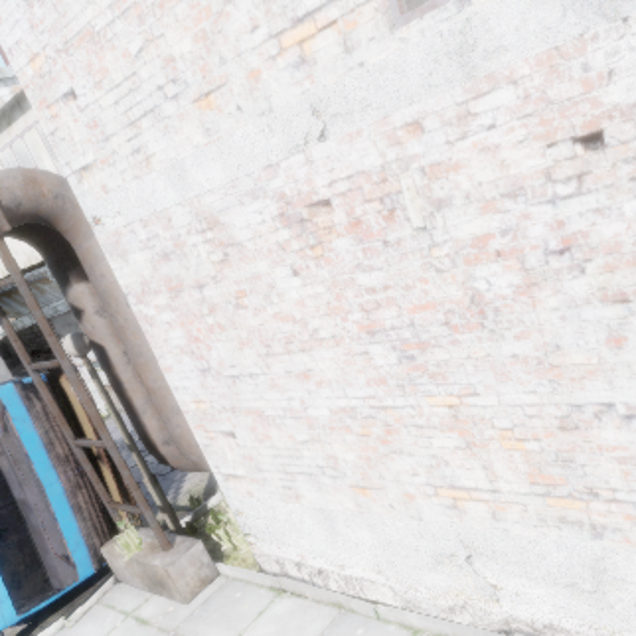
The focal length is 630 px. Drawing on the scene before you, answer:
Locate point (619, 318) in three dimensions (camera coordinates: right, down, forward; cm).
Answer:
(175, 2, 361)

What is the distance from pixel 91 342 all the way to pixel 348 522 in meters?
4.45

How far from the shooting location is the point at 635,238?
3.40 meters

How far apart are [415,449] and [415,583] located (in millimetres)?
1671

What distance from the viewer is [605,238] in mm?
3501

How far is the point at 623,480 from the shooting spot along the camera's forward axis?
13.0ft

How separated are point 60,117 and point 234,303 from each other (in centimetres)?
240

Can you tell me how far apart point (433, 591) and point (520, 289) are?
3288mm

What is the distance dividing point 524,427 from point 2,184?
5.82m

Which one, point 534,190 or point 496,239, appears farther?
point 496,239

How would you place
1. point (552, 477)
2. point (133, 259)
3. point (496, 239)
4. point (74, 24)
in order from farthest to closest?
point (133, 259) → point (74, 24) → point (552, 477) → point (496, 239)

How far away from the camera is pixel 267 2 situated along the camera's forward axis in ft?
14.3

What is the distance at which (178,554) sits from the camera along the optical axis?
7.70 meters

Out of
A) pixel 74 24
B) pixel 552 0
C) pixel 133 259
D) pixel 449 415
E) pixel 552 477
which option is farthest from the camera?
pixel 133 259

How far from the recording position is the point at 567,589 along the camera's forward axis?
4617 millimetres

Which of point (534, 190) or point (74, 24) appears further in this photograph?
point (74, 24)

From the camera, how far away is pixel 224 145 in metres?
5.10

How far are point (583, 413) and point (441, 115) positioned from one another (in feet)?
6.72

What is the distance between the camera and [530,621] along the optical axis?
502 cm

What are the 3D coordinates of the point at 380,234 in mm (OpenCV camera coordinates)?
(444, -548, 4476)

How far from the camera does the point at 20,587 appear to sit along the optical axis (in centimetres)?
921

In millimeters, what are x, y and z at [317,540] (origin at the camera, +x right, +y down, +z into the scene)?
(-1, 2428, 6587)

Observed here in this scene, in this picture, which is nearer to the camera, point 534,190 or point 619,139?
point 619,139
